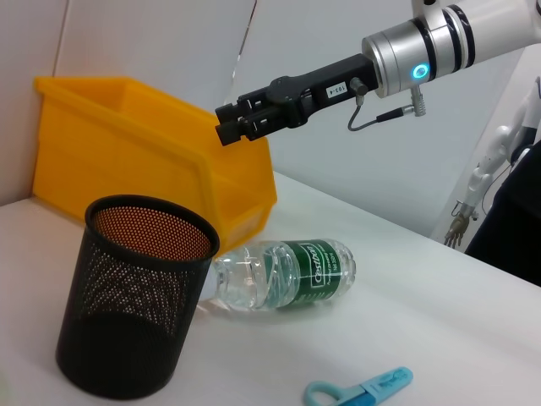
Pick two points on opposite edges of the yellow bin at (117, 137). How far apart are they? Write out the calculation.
Real span ≈ 23.6 cm
Edge pixels: (39, 134), (274, 188)
Apparent span = √((274 − 39)² + (188 − 134)²) = 241 px
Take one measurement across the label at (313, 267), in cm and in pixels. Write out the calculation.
Real span ≈ 5.6 cm
Edge pixels: (311, 240), (316, 300)
Apparent span = √((316 − 311)² + (300 − 240)²) = 60 px
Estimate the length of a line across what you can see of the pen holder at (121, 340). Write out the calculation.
Real span ≈ 7.4 cm
Edge pixels: (72, 285), (193, 311)
Apparent span = √((193 − 72)² + (311 − 285)²) = 124 px
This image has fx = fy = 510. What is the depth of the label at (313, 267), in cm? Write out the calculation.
Distance from the camera = focal length × real span / apparent span = 510 × 5.6 / 60 = 47.6 cm
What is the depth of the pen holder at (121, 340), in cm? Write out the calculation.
Distance from the camera = focal length × real span / apparent span = 510 × 7.4 / 124 = 30.4 cm
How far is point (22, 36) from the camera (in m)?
0.430
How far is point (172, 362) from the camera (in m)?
0.335
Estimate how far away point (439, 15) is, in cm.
41.8
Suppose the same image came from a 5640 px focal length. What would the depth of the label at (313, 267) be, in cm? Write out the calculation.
Distance from the camera = focal length × real span / apparent span = 5640 × 5.6 / 60 = 526.4 cm
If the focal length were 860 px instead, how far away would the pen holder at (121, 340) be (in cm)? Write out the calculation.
Distance from the camera = focal length × real span / apparent span = 860 × 7.4 / 124 = 51.3 cm
